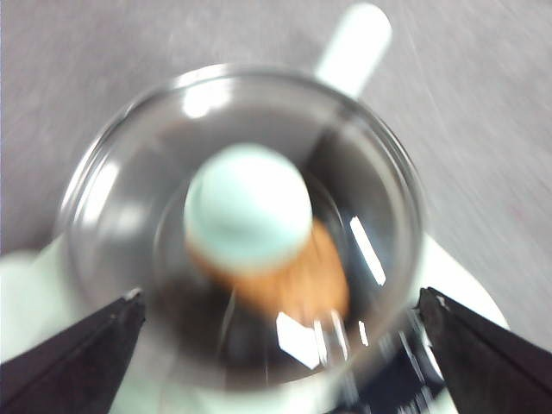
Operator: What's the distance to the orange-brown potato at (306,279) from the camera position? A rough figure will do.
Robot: 18 cm
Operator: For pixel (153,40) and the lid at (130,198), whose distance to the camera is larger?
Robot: pixel (153,40)
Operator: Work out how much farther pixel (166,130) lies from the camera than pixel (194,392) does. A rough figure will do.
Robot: 3 cm
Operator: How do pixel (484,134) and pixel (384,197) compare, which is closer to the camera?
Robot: pixel (384,197)
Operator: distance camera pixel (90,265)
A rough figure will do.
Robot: 17 cm
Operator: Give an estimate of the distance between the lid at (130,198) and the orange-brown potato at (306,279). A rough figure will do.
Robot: 9 cm
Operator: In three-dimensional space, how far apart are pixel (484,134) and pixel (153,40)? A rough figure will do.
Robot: 31 cm
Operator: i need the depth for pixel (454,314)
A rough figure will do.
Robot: 10 cm
